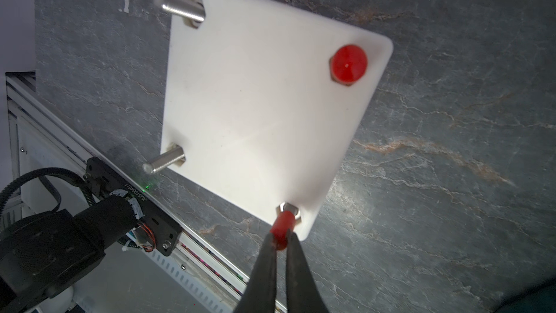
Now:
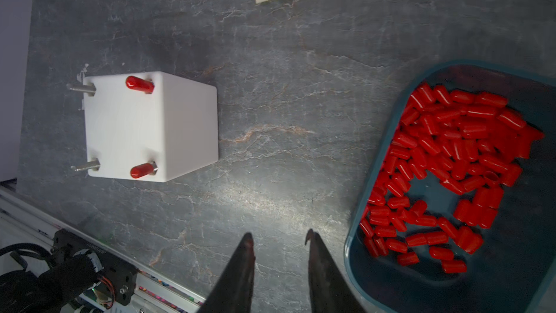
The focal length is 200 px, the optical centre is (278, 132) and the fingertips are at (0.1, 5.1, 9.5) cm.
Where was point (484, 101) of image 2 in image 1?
out of view
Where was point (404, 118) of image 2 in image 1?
out of view
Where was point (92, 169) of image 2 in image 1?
[172, 163]
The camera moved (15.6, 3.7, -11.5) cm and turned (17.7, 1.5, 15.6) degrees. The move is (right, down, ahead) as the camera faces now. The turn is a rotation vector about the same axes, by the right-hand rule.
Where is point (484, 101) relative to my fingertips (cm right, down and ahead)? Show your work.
Match in image 1: out of view, so can't triangulate
Estimated depth ≈ 21.6 cm
Right of the camera ≈ 22.4 cm
Down from the camera ≈ -3.1 cm
From the fingertips = (right, down, depth) − fingertips = (22.4, -3.1, 21.6) − (0.1, 5.1, 9.5) = (22.3, -8.2, 12.1) cm
Between the fingers? no
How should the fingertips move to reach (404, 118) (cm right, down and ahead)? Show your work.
Match in image 1: out of view, so can't triangulate
Estimated depth ≈ 23.8 cm
Right of the camera ≈ 15.0 cm
Down from the camera ≈ -1.5 cm
From the fingertips = (right, down, depth) − fingertips = (15.0, -1.5, 23.8) − (0.1, 5.1, 9.5) = (14.9, -6.6, 14.3) cm
Between the fingers? no
